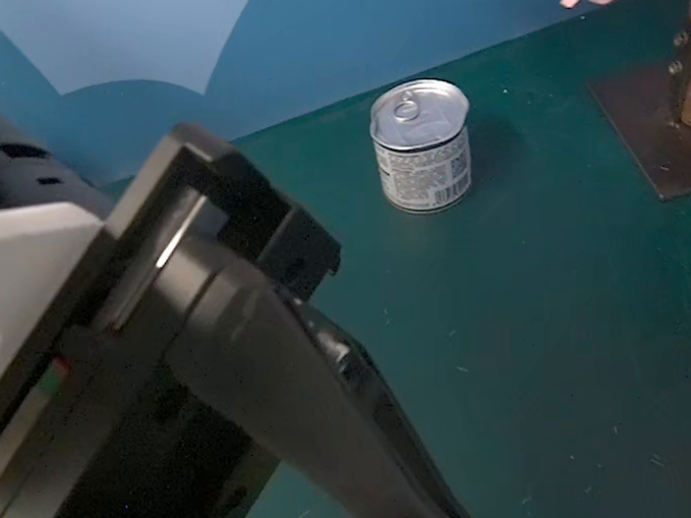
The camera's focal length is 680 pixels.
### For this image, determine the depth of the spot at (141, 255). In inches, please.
5.1

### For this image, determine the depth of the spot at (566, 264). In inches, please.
18.7

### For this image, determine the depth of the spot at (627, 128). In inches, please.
21.5

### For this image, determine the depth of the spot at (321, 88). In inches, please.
26.3

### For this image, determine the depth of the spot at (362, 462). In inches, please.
4.7

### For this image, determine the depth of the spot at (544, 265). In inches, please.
18.9

